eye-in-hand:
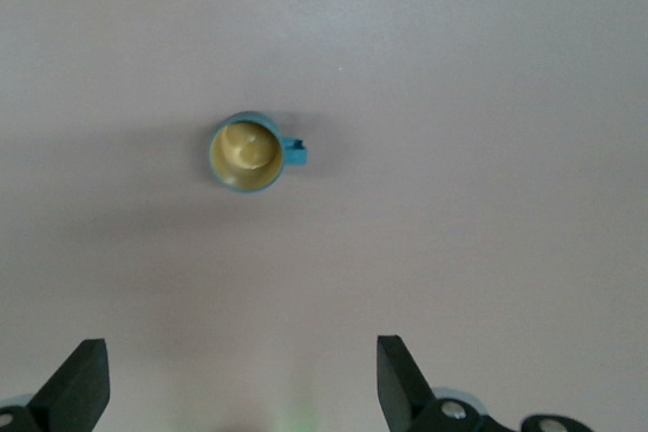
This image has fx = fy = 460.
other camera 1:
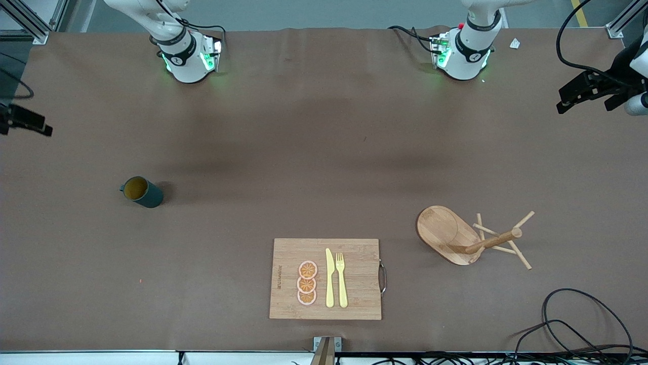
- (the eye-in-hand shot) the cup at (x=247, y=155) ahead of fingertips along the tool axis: 42 cm
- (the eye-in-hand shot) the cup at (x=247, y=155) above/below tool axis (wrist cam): 4 cm up
